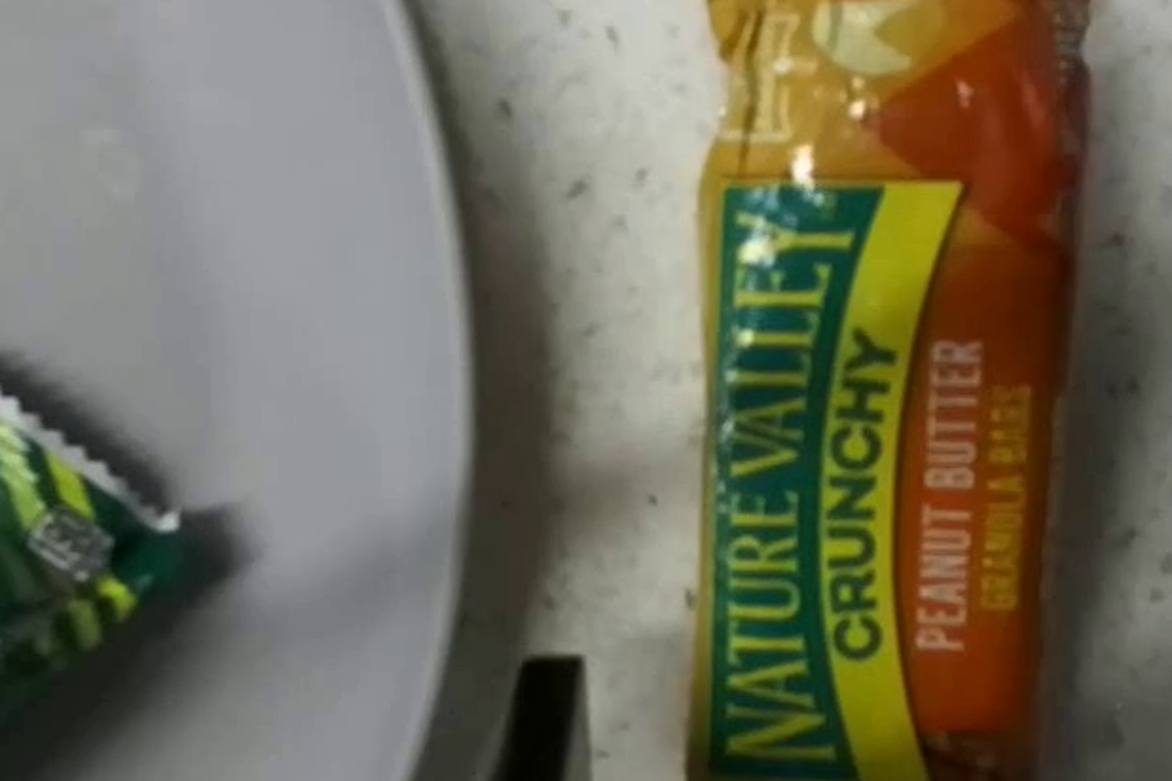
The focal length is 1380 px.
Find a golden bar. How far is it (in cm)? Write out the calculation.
Position in the image: (890, 450)
Edge pixels: (705, 428), (1056, 445)
Size in the image = sqrt((1056 - 705)^2 + (445 - 428)^2) = 351 px
Actual size: about 3.8 cm
Depth = focal length * actual size / size in the image = 1380 * 3.8 / 351 = 14.9 cm
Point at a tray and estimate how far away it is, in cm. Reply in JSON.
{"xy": [270, 224], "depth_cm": 16.2}
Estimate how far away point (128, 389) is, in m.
0.17
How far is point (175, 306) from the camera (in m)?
0.17
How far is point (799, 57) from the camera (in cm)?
14.3
